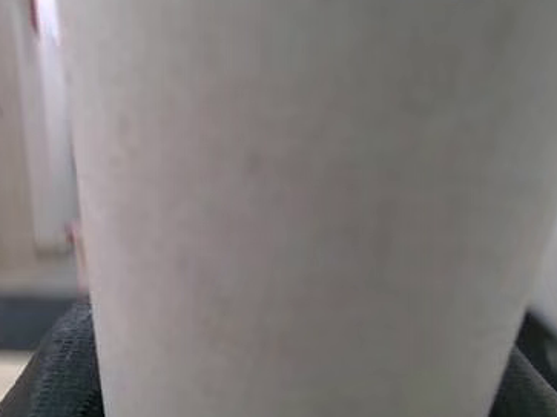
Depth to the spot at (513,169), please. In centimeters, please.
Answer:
5.2
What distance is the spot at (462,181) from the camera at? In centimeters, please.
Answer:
5.1
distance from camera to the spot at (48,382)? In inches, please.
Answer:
2.5
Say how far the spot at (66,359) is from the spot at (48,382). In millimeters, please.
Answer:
4
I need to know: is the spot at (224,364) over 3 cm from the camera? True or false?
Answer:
True.
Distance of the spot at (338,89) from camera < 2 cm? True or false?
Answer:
False.
